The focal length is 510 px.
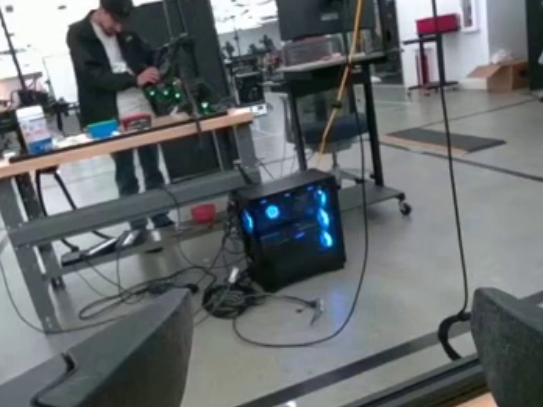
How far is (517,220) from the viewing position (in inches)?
89.52

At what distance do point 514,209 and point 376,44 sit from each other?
1.04 metres

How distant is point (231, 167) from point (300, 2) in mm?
819

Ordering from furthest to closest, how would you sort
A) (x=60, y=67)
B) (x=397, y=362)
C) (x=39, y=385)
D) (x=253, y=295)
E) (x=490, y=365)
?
(x=60, y=67) → (x=253, y=295) → (x=397, y=362) → (x=490, y=365) → (x=39, y=385)

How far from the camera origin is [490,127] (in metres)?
3.85

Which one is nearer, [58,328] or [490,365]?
[490,365]

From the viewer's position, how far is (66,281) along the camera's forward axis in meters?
2.50

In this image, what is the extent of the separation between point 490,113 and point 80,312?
3.53 m

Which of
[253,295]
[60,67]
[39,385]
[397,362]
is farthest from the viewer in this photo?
[60,67]

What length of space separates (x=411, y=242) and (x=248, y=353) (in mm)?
967

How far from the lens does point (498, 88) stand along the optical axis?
15.412 feet

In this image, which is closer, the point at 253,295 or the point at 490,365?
the point at 490,365

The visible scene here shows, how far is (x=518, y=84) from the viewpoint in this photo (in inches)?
181.98

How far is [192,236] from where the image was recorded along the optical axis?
8.396ft

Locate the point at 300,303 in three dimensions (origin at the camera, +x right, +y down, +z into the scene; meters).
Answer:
(0.113, 0.389, 1.956)

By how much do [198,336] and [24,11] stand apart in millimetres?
2972

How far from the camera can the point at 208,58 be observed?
231.3 cm

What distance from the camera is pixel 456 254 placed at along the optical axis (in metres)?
2.08

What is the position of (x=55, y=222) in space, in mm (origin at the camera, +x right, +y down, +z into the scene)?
(-779, 69, 1833)

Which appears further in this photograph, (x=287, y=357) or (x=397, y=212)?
(x=397, y=212)

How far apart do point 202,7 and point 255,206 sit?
927 millimetres

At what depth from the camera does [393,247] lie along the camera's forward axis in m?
2.26

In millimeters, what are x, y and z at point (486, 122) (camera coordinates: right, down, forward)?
(1701, -642, 3973)
